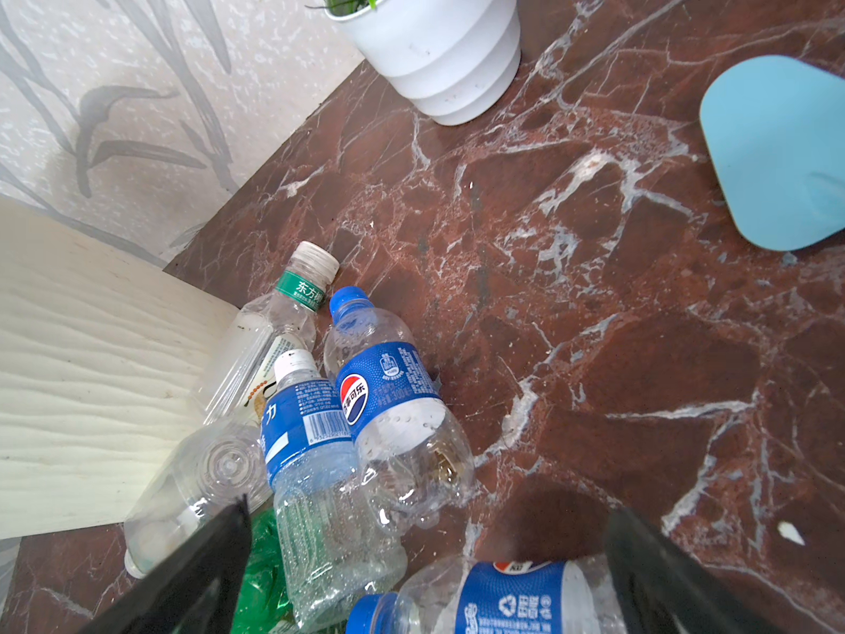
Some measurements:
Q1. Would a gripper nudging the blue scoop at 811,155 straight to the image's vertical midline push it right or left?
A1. left

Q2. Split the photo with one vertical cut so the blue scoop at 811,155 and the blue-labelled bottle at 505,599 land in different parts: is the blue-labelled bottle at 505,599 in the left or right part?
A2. left

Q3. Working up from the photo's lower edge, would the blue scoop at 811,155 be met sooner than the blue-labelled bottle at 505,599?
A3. no

